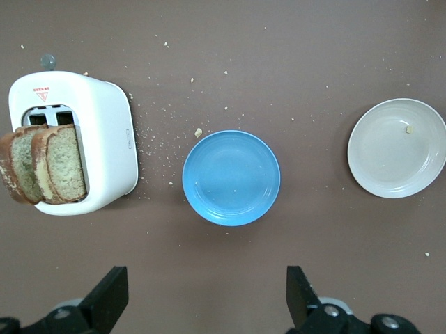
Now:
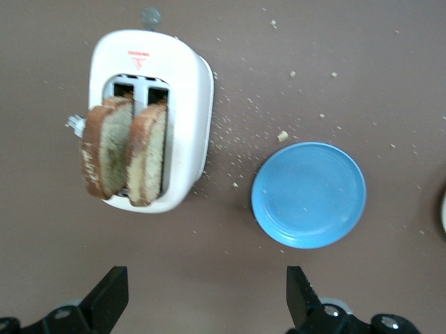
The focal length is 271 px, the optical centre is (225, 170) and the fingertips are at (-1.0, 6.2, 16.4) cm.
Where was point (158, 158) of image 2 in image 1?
[73, 165]
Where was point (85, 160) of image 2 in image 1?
[2, 173]
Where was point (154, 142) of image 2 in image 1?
[61, 151]
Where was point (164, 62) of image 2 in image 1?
[63, 90]
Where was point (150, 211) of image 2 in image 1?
[81, 212]
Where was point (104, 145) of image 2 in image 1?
[17, 160]
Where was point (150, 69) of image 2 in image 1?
[52, 98]
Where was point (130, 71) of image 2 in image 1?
[38, 103]
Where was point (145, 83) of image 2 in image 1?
[52, 110]
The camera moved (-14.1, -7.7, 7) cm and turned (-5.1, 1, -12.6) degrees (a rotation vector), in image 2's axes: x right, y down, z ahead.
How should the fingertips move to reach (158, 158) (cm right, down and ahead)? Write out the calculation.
In image 1: (73, 165)
Lens distortion: small
Corrected for the turn = (73, 165) rotated by (5.1, -1, 12.6) degrees = (73, 106)
Disparity in x = 73 − 158 = -85 px
Pixels from centre = 73 − 225 = -152 px
Depth = (focal length × move right − pixels from centre × move ahead) ÷ disparity = (271 × (-14.1) − (-152) × 7) ÷ (-85) = (-3821.1 − (-1064)) ÷ (-85) = -2757.1 ÷ (-85) = 32.4 cm
Right of the camera = (x − centre x) × depth ÷ focal length = (158 − 225) × 32.4 ÷ 271 = -8.0 cm
Down from the camera = (y − centre y) × depth ÷ focal length = (158 − 170) × 32.4 ÷ 271 = -1.4 cm
Offset = (right, down, depth) − fingertips = (-8.0, -1.4, 32.4) − (-1.0, 6.2, 16.4) = (-7.0, -7.6, 16.0) cm
Between the fingers? no
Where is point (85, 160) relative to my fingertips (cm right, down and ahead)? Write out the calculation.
In image 1: (2, 173)
Lens distortion: small
Corrected for the turn = (2, 173) rotated by (5.1, -1, 12.6) degrees = (-1, 98)
Disparity in x = -1 − 85 = -86 px
Pixels from centre = -1 − 225 = -226 px
Depth = (focal length × move right − pixels from centre × move ahead) ÷ disparity = (271 × (-14.1) − (-226) × 7) ÷ (-86) = (-3821.1 − (-1582)) ÷ (-86) = -2239.1 ÷ (-86) = 26.0 cm
Right of the camera ≈ -13.6 cm
Down from the camera ≈ -0.9 cm
Offset = (right, down, depth) − fingertips = (-13.6, -0.9, 26.0) − (-1.0, 6.2, 16.4) = (-12.6, -7.1, 9.6) cm
Between the fingers? no
